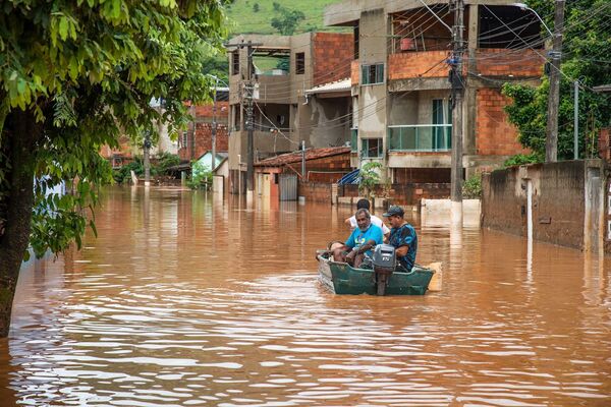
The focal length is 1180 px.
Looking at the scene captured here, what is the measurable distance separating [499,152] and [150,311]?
36062mm

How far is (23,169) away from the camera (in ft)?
43.3

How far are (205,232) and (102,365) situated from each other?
2443 centimetres

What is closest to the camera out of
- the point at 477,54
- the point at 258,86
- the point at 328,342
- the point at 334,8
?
the point at 328,342

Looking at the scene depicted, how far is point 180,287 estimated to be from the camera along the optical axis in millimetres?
21875

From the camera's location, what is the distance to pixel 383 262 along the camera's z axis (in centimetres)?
1878

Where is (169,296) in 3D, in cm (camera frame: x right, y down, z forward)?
(-235, 161, 2039)

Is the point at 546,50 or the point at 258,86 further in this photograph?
the point at 258,86

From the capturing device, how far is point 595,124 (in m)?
40.3

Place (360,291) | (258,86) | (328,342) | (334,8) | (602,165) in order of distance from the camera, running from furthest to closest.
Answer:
(258,86) > (334,8) > (602,165) > (360,291) > (328,342)

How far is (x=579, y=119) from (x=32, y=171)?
30.8 metres

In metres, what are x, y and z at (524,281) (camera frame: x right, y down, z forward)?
(4.35, 1.54, 23.42)

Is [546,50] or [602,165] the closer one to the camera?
[602,165]

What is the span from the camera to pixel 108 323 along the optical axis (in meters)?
17.0

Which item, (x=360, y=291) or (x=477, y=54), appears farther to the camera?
(x=477, y=54)

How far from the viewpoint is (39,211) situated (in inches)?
598

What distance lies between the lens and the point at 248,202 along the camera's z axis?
64312 mm

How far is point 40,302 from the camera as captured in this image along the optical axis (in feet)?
62.8

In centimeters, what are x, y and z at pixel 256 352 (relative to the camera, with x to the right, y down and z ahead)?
(-60, 182, 1443)

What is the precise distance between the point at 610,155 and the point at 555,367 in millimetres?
19491

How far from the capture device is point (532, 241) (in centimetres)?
3316

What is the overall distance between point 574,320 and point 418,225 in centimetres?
2439

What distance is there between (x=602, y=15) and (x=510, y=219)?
337 inches
